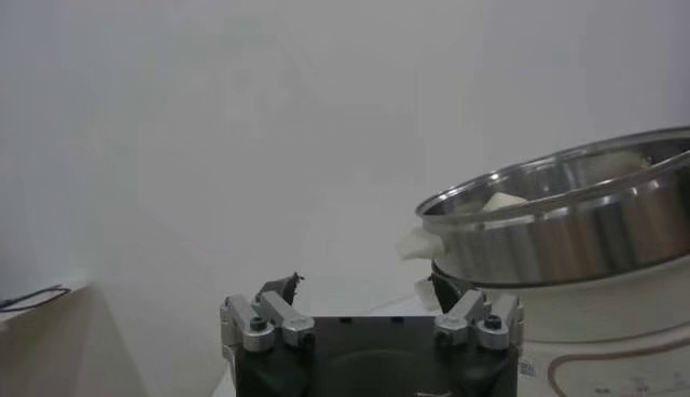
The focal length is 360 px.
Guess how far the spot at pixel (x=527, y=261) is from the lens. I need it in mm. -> The spot at pixel (x=527, y=261) sits 299 mm from the camera.
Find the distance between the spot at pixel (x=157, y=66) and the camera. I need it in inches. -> The spot at pixel (x=157, y=66) lies at roughly 25.9 in from the camera.
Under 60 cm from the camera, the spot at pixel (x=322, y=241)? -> Nope.
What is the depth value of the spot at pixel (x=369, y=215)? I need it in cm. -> Looking through the camera, the spot at pixel (x=369, y=215) is about 72.1 cm away.
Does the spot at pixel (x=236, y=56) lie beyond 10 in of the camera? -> Yep.
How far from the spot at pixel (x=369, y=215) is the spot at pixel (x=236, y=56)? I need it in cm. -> The actual distance between the spot at pixel (x=236, y=56) and the spot at pixel (x=369, y=215) is close to 39.6 cm.
